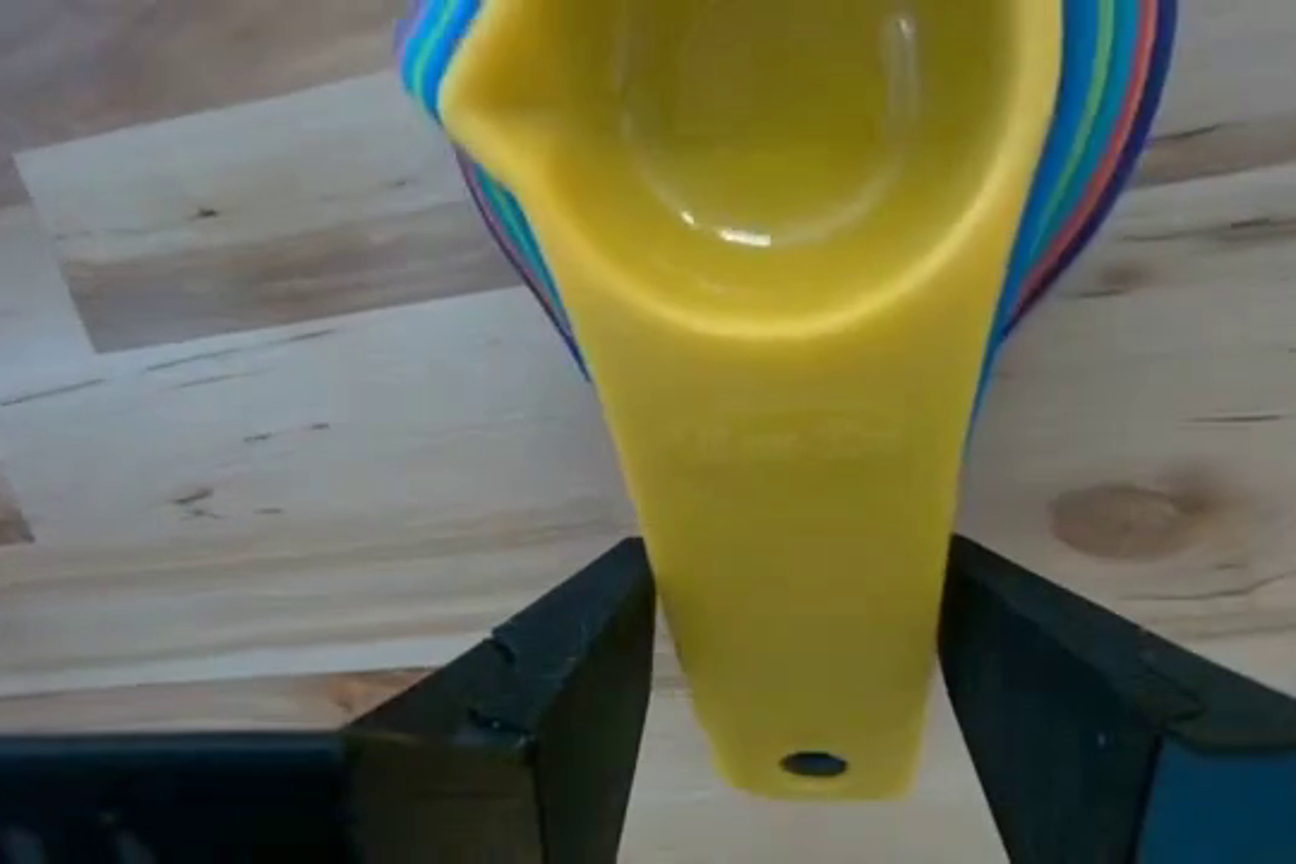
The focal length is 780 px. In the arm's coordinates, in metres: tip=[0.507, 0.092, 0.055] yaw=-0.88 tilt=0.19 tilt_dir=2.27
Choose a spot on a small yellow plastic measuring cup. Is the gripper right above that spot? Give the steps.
Small yellow plastic measuring cup: pixel (764, 154)
Going straight down, the gripper lands at: (801, 566)
Gap right in the image ≈ -0.004 m
Gap up in the image ≈ 0.054 m
Image right, in the arm's axes = (cos(yaw), sin(yaw)) = (cos(-0.88), sin(-0.88)) = (0.637, -0.771)
Image up, in the arm's axes = (-sin(yaw), cos(yaw)) = (0.771, 0.637)
Move = gap right × image right + gap up × image up = -0.004 × (0.637, -0.771) + 0.054 × (0.771, 0.637) = (0.039, 0.037) m
Target = tip + move = (0.507, 0.092) + (0.039, 0.037) = (0.546, 0.129) m
Length of the move = √(0.039² + 0.037²) = 0.054 m
Lined up (within 0.02 m)? 0.054 ≥ 0.02, so no
